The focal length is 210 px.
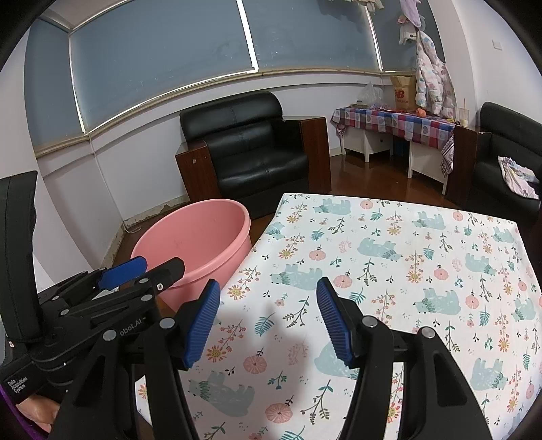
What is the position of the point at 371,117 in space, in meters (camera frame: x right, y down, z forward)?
(0.878, -0.971, 1.461)

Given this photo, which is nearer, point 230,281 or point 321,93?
point 230,281

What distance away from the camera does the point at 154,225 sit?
1.244 ft

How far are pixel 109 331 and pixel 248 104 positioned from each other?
66.82 inches

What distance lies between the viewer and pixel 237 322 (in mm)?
220

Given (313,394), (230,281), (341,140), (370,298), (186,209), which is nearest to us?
(313,394)

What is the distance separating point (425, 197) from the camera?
116.9 cm

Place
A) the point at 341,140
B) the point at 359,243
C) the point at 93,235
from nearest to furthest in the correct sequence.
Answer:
the point at 359,243 → the point at 93,235 → the point at 341,140

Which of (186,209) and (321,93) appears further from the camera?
(321,93)

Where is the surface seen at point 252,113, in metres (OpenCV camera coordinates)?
(-0.131, -0.897, 1.426)

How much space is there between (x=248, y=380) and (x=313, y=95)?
7.031 ft

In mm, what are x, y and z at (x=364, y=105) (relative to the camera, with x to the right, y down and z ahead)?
(929, -1226, 1624)

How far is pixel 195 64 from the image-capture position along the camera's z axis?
121.1 centimetres

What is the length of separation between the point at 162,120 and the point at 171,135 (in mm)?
165

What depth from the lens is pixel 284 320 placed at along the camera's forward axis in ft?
0.702

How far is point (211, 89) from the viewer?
1.357 m

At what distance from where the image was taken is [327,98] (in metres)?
1.738

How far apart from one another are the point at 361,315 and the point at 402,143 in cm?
231.6

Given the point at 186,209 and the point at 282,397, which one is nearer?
the point at 282,397

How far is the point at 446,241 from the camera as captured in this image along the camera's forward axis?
0.238 m

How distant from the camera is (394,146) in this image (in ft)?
5.969

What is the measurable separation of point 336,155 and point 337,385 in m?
2.297

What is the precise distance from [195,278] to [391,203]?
0.336 metres
